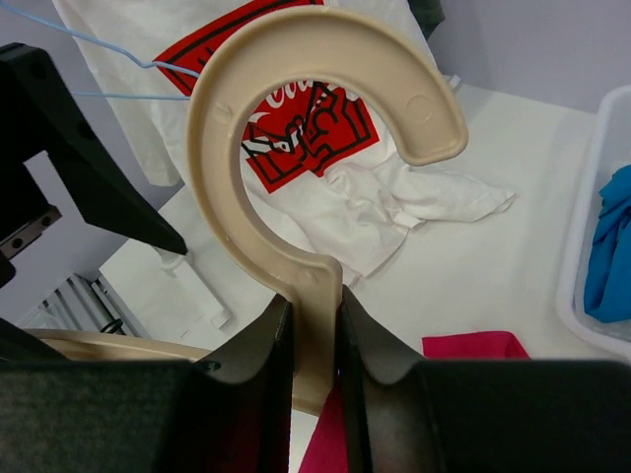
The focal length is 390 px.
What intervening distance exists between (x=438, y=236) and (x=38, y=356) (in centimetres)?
50.2

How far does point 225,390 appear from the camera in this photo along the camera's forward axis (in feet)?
0.145

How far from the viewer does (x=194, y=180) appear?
0.110m

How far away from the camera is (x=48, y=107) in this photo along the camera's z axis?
7.29 inches

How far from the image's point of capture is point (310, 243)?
59.5cm

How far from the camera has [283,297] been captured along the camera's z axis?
12.6 centimetres

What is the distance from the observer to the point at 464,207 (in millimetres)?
548

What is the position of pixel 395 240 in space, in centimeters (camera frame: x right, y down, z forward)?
(11.3, 0.0, 57.0)

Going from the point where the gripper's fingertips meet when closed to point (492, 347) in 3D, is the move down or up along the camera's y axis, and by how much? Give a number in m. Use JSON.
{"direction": "down", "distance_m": 0.107}

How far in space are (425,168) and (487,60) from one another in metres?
0.233

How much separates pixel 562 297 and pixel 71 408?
42.5 cm

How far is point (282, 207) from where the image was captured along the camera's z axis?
2.132 ft

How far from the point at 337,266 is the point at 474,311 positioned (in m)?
0.429

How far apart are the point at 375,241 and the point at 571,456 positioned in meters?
0.531

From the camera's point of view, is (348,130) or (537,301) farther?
(348,130)

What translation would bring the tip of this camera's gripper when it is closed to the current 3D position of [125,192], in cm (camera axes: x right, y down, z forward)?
(-10.2, -4.5, 5.5)

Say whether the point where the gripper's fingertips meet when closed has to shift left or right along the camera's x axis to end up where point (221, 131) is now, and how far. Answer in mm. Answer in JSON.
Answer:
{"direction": "left", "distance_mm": 25}

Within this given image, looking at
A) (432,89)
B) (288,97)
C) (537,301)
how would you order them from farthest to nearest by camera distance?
(288,97) > (537,301) > (432,89)

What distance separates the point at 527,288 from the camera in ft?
1.587

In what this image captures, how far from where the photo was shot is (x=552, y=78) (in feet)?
1.937

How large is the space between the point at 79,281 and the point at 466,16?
33.43 inches

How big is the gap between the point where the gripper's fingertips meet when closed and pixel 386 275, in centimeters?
42.0

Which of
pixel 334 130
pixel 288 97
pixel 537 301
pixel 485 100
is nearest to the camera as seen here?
pixel 537 301

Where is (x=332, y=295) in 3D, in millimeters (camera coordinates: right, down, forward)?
(4, 16, 116)

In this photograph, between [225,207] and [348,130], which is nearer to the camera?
[225,207]

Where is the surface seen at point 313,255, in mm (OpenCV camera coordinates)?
(-2, 4, 117)

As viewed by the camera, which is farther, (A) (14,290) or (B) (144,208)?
(A) (14,290)
